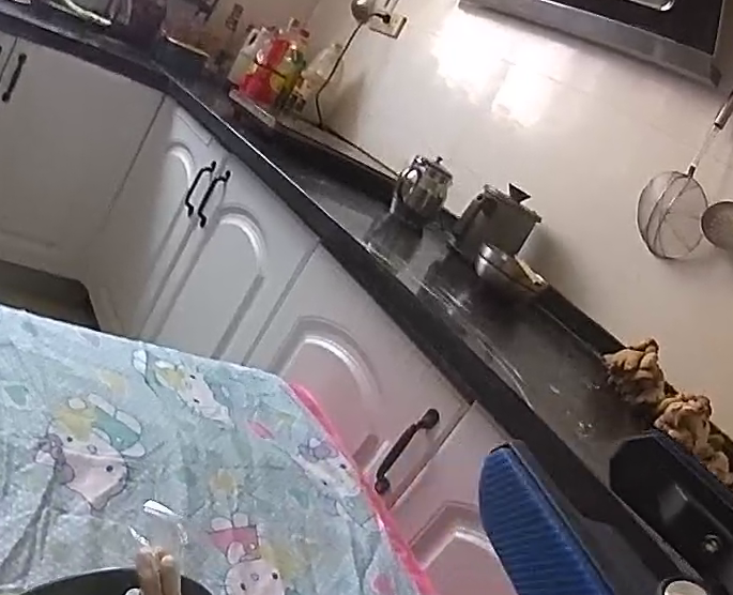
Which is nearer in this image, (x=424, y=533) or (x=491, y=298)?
(x=424, y=533)

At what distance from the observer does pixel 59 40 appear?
1.338 m

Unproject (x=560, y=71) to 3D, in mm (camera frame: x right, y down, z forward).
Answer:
(461, -498, 1401)

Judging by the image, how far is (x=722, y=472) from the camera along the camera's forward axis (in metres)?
0.860

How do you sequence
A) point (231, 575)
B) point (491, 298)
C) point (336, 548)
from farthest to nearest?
point (491, 298) → point (336, 548) → point (231, 575)

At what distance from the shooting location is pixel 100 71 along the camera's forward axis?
4.691 ft

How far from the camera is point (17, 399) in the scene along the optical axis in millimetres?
477

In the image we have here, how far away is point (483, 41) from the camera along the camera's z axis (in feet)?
5.244

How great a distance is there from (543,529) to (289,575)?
0.448 meters

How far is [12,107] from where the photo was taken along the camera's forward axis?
4.437 ft

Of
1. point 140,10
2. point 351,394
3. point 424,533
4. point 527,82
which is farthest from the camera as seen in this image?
point 140,10

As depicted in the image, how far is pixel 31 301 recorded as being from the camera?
1521 millimetres

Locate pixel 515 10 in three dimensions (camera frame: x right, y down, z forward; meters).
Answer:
(0.387, -0.671, 1.457)

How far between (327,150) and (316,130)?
227 mm

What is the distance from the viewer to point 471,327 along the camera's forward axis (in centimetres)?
79.8

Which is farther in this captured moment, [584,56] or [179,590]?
[584,56]

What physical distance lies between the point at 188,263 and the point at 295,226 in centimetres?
34.1

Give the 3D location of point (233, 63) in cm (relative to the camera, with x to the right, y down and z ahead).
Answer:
(-40.4, -75.4, 200.2)

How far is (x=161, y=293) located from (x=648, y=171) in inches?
40.80

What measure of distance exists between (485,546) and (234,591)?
314 millimetres

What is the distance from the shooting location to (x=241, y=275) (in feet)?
3.743

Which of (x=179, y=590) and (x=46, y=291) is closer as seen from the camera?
(x=179, y=590)

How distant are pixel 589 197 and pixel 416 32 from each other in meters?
0.799
